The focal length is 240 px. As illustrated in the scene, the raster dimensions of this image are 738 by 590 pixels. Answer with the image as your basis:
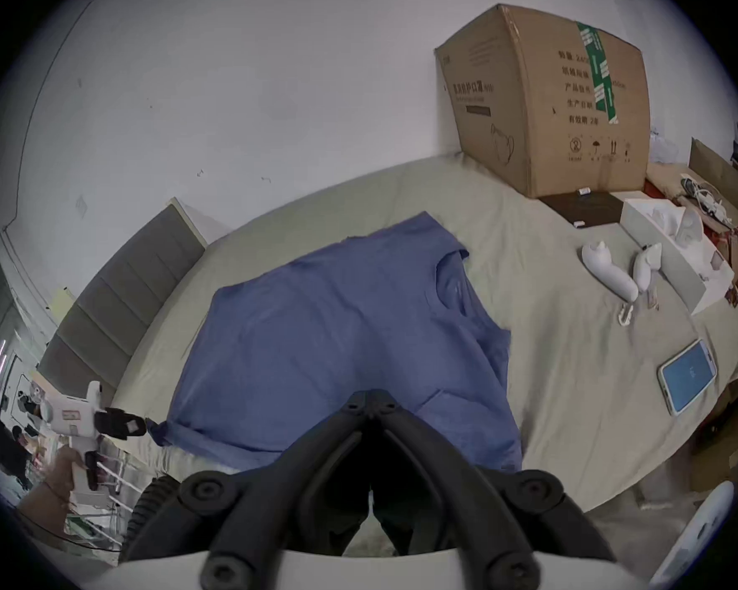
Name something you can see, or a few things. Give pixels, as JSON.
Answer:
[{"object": "phone", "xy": [686, 376]}]

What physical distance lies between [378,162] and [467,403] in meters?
1.05

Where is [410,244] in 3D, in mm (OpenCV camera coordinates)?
(82, -99, 455)

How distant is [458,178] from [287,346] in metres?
0.69

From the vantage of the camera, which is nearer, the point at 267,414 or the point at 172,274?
the point at 267,414

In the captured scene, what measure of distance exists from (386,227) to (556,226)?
0.39 m

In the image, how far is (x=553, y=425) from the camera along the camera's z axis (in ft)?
0.59

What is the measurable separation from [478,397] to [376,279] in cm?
26.1

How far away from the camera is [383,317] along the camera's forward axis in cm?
35.5

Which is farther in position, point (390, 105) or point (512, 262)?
point (390, 105)

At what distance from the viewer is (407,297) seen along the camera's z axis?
1.207 ft

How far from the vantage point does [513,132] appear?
434mm

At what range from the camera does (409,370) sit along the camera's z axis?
281 millimetres

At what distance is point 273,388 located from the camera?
32.3 centimetres

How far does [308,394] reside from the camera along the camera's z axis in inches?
11.76

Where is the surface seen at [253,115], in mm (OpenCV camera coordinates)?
(-524, -818, 789)

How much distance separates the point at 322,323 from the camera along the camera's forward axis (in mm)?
388
